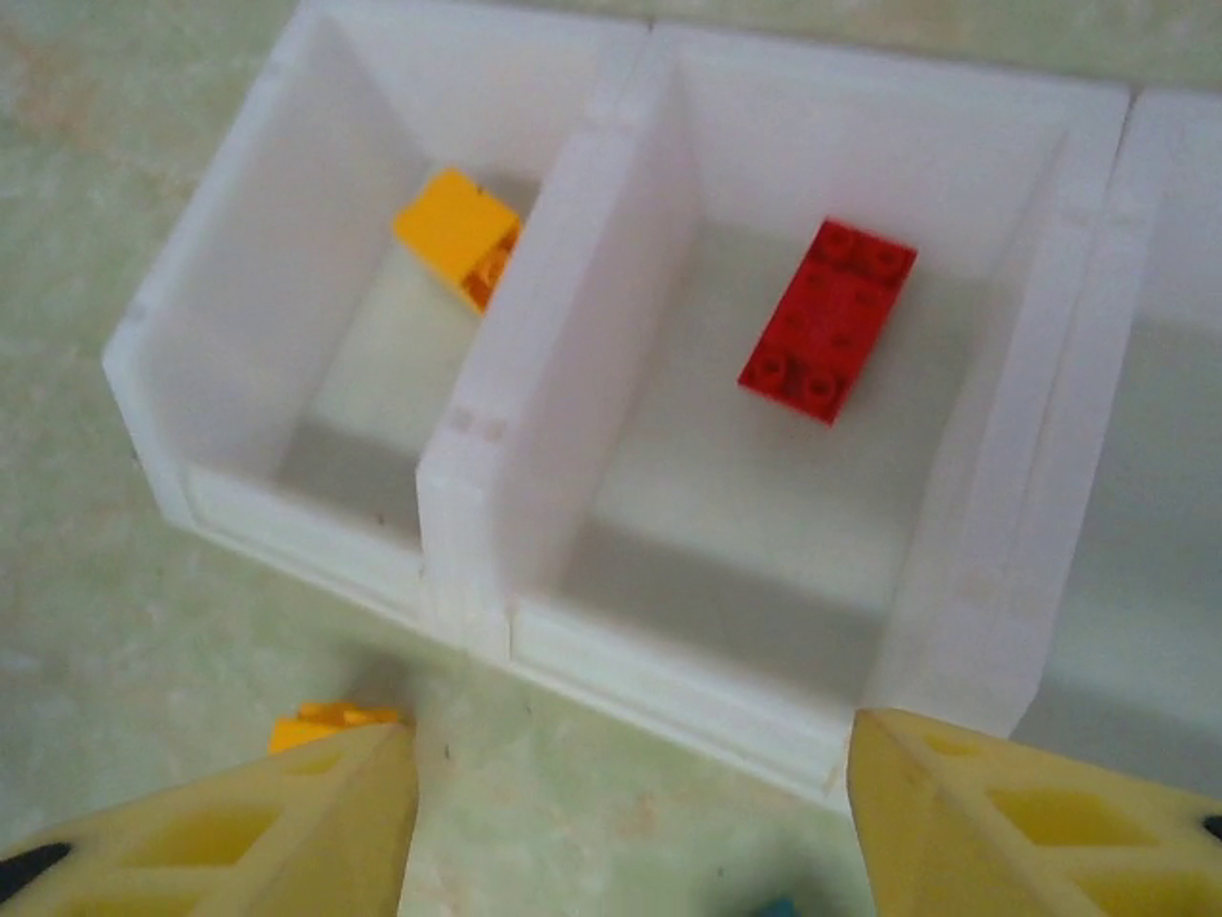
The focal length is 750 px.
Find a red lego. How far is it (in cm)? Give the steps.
Position in the image: (812, 352)
Endpoints: (784, 403), (874, 237)
Span in the image = √((874 − 784)² + (403 − 237)²) = 189 px
True span ≈ 6.1 cm
Distance = focal length × true span / span in the image = 750 × 6.1 / 189 = 24.2 cm
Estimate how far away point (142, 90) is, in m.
0.361
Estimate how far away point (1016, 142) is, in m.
0.184
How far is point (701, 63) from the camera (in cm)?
20.1
